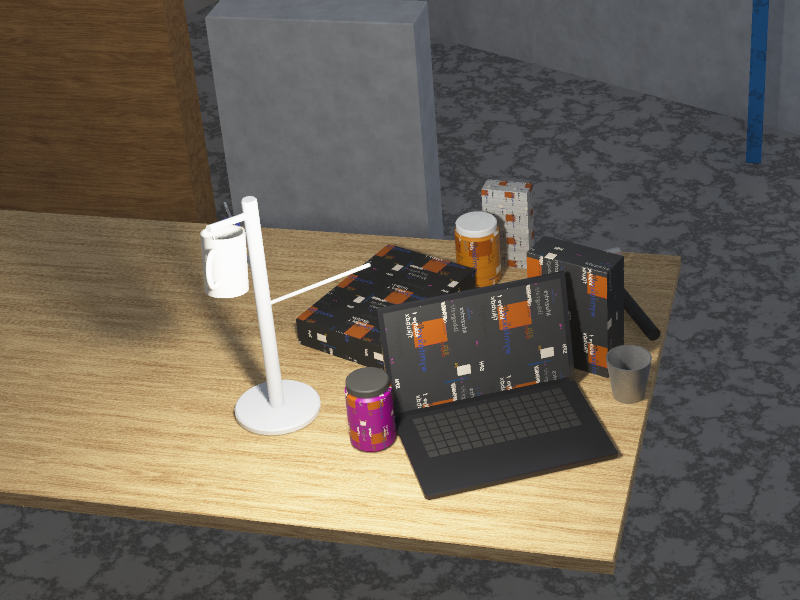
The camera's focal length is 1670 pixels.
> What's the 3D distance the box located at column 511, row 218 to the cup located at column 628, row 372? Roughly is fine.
0.5 m
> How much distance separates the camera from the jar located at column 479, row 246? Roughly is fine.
3.1 m
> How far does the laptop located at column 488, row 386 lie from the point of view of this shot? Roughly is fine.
2.8 m
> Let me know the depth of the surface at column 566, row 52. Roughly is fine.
6.0 m
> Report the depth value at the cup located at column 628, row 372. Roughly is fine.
2.8 m
